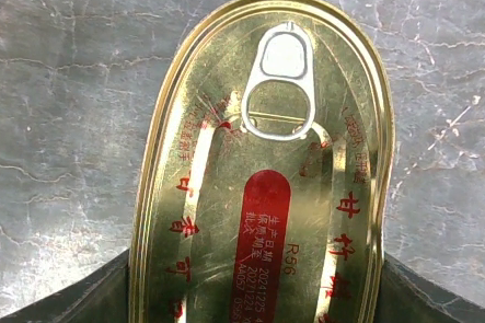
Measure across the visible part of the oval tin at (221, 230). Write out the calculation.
Physical size ≈ 7.2 cm
Opposite edges: (134, 222), (381, 247)
Size in the image = √((381 - 134)² + (247 - 222)²) = 248 px
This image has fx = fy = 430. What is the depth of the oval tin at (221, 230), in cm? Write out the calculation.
Depth = focal length × physical size / size in the image = 430 × 7.2 / 248 = 12.5 cm
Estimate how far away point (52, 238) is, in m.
0.206
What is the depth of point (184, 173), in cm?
12.3
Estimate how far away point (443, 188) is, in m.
0.226
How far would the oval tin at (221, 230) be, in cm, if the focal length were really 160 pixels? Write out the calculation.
Depth = focal length × physical size / size in the image = 160 × 7.2 / 248 = 4.6 cm
